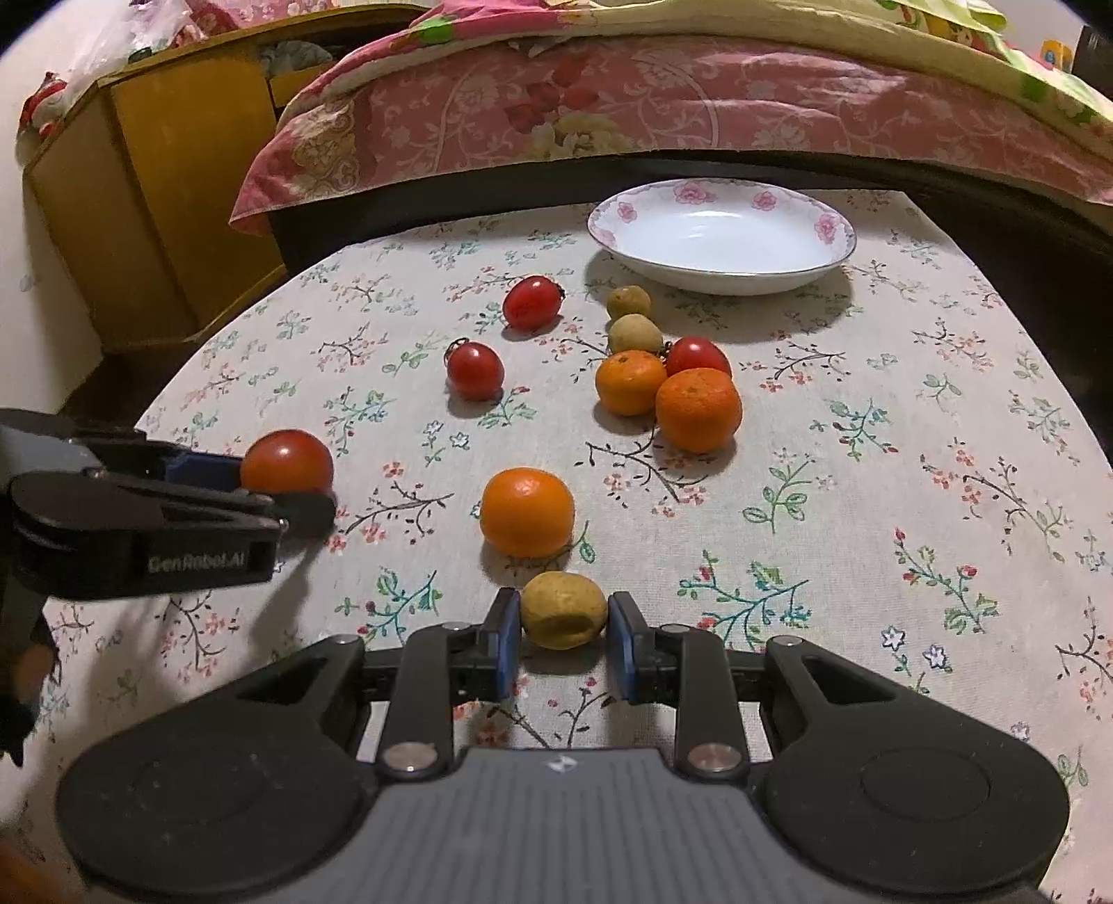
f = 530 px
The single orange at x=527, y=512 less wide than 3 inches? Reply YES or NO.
YES.

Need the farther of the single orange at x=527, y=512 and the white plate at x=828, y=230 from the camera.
I'd go with the white plate.

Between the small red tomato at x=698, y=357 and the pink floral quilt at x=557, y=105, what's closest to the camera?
The small red tomato, by the look of it.

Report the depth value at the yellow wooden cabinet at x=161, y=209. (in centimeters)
59.4 centimeters.

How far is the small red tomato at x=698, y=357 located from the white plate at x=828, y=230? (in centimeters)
approx 19.3 centimeters

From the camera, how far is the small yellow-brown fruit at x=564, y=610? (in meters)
That's 0.140 meters.

